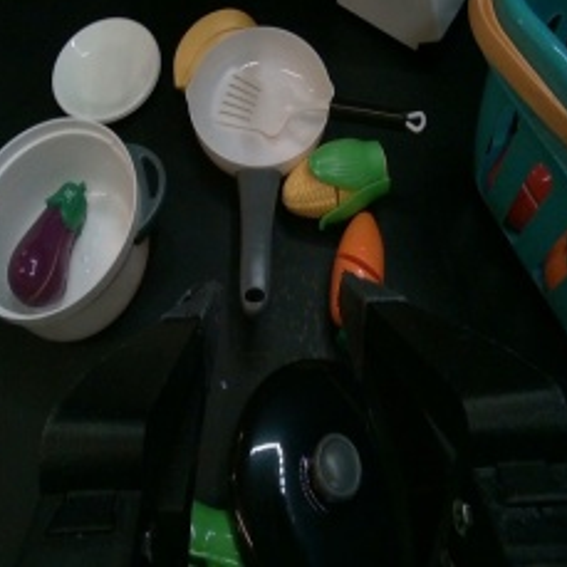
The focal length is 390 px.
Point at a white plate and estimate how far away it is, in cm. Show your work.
Position in the image: (105, 65)
Opposite edges: (53, 70), (159, 70)
Span in the image = 159 - 53 = 106 px
Physical span ≈ 10.4 cm
Depth = focal length * physical span / span in the image = 390 * 10.4 / 106 = 38.3 cm
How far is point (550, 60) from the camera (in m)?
0.205
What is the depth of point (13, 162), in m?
0.279
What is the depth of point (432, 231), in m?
0.308
